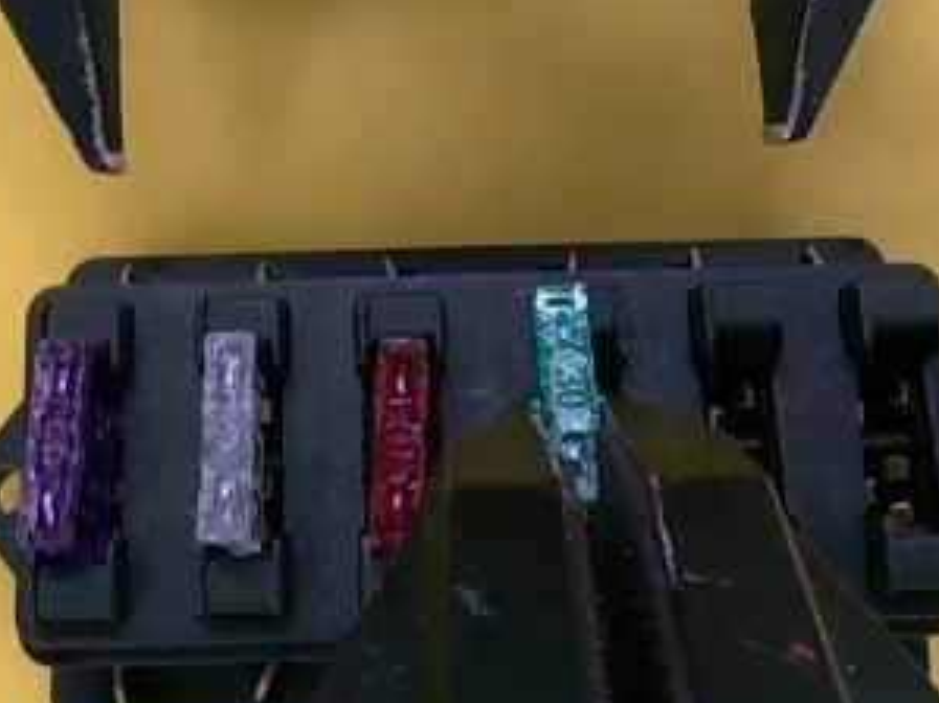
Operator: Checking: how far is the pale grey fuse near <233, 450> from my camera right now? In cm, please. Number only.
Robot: 10.9
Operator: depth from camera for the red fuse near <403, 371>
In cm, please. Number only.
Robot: 11.3
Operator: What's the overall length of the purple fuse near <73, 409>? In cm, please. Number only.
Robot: 1.9
